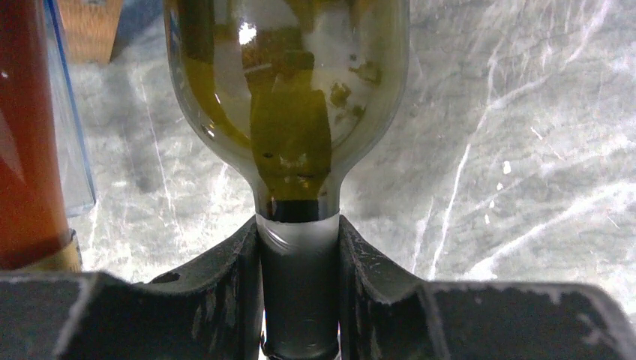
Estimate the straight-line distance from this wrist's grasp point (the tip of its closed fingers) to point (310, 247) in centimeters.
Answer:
3.7

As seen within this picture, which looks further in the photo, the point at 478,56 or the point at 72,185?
the point at 478,56

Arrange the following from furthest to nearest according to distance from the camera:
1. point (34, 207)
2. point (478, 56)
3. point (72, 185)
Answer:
point (478, 56), point (72, 185), point (34, 207)

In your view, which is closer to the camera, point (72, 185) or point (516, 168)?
point (72, 185)

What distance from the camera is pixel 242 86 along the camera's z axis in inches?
3.75

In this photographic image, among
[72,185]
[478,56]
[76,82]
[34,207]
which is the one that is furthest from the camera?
[76,82]

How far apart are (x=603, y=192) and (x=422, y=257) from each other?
0.099 metres

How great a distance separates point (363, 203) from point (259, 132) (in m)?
0.108

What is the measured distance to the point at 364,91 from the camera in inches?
3.98

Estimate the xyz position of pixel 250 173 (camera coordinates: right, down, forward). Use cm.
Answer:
(-2.3, -0.3, 11.1)

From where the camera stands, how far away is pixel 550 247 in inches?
7.00

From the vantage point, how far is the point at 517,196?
0.176m

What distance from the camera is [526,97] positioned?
0.166m

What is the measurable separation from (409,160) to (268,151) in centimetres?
10.6

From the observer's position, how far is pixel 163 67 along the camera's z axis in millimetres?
204

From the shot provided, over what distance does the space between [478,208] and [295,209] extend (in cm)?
12.1

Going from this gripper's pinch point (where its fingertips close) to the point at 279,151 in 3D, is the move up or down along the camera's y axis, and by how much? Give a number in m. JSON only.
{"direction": "up", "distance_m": 0.027}

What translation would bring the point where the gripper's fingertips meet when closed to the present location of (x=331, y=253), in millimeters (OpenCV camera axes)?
(11, 8, -32)

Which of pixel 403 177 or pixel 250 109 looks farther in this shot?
pixel 403 177

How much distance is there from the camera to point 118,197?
230 mm

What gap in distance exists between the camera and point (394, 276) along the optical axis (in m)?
0.078

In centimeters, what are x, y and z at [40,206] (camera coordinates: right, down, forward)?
(-6.9, 0.6, 8.0)

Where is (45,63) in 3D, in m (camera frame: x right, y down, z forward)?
(-0.068, -0.030, 0.080)

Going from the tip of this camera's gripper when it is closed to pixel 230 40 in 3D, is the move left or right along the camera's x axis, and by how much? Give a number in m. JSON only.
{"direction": "left", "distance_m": 0.018}

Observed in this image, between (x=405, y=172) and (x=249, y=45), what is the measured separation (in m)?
0.123

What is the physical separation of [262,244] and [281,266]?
10 mm

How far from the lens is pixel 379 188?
19.1 cm
